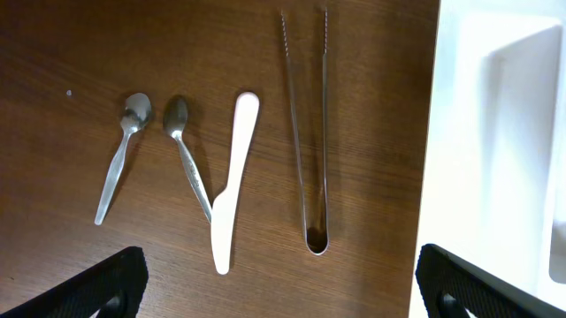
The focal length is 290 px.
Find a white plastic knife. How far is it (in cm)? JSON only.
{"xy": [225, 203], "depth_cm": 27.7}
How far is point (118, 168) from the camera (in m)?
0.286
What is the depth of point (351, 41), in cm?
27.5
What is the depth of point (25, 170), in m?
0.294
